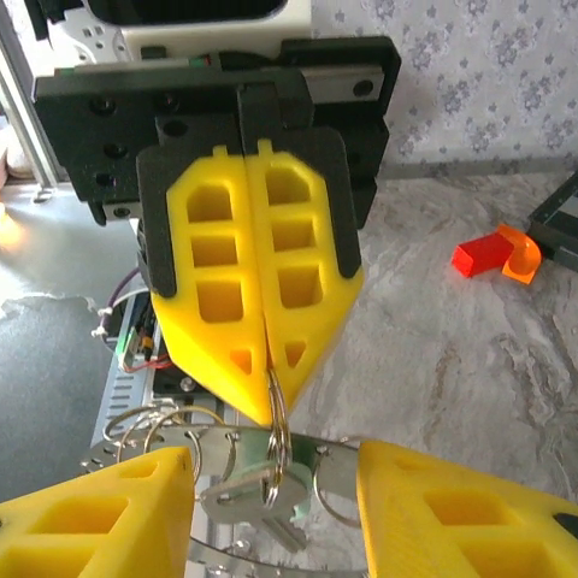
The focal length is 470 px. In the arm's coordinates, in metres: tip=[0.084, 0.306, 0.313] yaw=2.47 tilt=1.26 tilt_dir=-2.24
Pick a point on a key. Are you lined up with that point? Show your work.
Key: pixel (235, 500)
Where the gripper would land if lowered vertically: (277, 511)
Offset right in the image ~ -0.010 m
Offset up in the image ~ 0.003 m
Image right, in the arm's axes = (cos(yaw), sin(yaw)) = (cos(2.47), sin(2.47)) = (-0.783, 0.622)
Image up, in the arm's axes = (-sin(yaw), cos(yaw)) = (-0.622, -0.783)
Move = offset right * image right + offset up * image up = -0.010 * (-0.783, 0.622) + 0.003 * (-0.622, -0.783) = (0.006, -0.009) m
New position = tip + move = (0.084, 0.306) + (0.006, -0.009) = (0.090, 0.297) m
Distance to move = sqrt(0.006**2 + (-0.009)**2) = 0.011 m
Lined up (within 0.02 m)? 0.011 < 0.02, so yes
